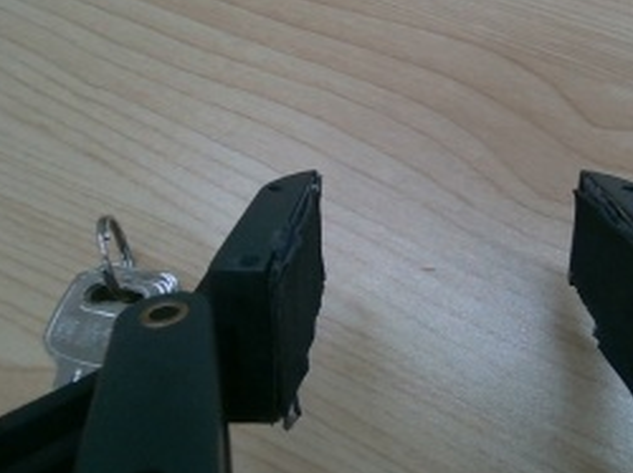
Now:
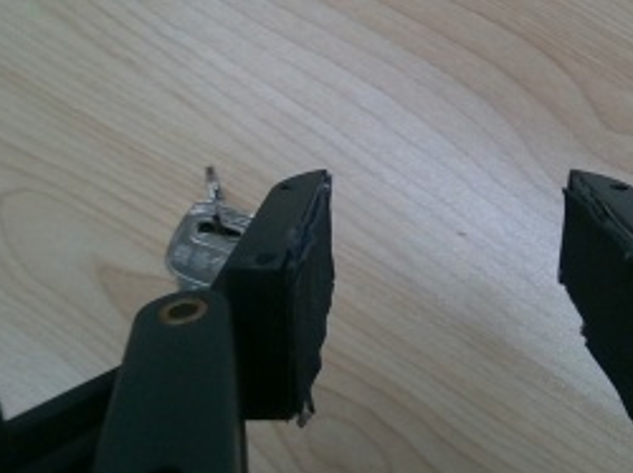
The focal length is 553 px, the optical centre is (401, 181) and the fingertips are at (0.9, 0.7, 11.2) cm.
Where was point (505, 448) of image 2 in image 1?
out of view
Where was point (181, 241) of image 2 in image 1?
[65, 312]
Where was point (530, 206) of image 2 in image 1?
[509, 223]
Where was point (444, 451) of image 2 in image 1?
out of view
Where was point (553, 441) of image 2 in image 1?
out of view
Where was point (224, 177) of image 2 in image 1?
[135, 236]
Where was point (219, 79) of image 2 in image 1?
[139, 132]
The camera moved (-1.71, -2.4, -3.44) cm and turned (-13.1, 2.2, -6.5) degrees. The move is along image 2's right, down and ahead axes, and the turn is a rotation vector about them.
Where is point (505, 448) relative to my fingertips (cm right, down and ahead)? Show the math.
In image 1: out of view, so can't triangulate
Estimated depth ≈ 14.5 cm
Right of the camera = (x − centre x) × depth ÷ focal length = (505 − 401) × 14.5 ÷ 553 = 2.7 cm
Down from the camera = (y − centre y) × depth ÷ focal length = (448 − 181) × 14.5 ÷ 553 = 7.0 cm
Offset = (right, down, depth) − fingertips = (2.7, 7.0, 14.5) − (0.9, 0.7, 11.2) = (1.8, 6.3, 3.3) cm
Between the fingers? no
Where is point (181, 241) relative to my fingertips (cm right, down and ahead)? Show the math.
In image 1: (65, 312)
Lens distortion: small
Corrected for the turn = (65, 312) rotated by (13.1, -2.2, 6.5) degrees = (37, 145)
Parallax in x = 37 − 181 = -144 px
Pixels from centre = 37 − 401 = -364 px
Depth = (focal length × move right − pixels from centre × move ahead) ÷ parallax = (553 × (-1.71) − (-364) × (-3.44)) ÷ (-144) = (-945.63 − 1252.16) ÷ (-144) = -2197.79 ÷ (-144) = 15.3 cm
Right of the camera = (x − centre x) × depth ÷ focal length = (181 − 401) × 15.3 ÷ 553 = -6.1 cm
Down from the camera = (y − centre y) × depth ÷ focal length = (241 − 181) × 15.3 ÷ 553 = 1.7 cm
Offset = (right, down, depth) − fingertips = (-6.1, 1.7, 15.3) − (0.9, 0.7, 11.2) = (-7.0, 1.0, 4.1) cm
Between the fingers? no
